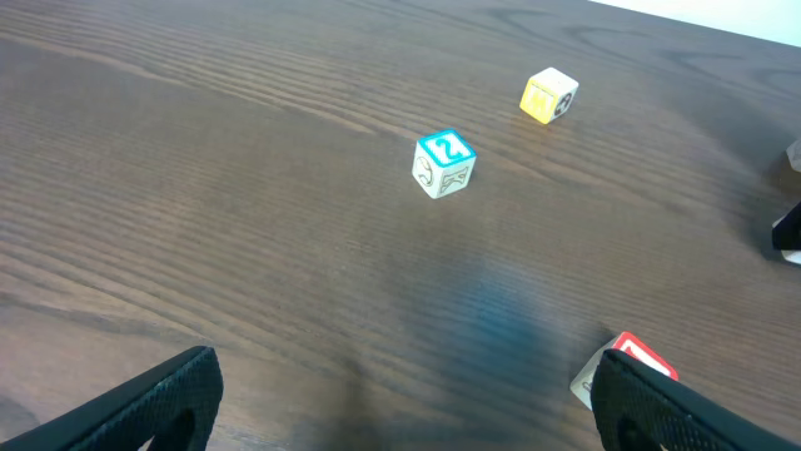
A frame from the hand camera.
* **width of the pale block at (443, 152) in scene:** 4.3 centimetres
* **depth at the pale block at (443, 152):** 26.0 centimetres
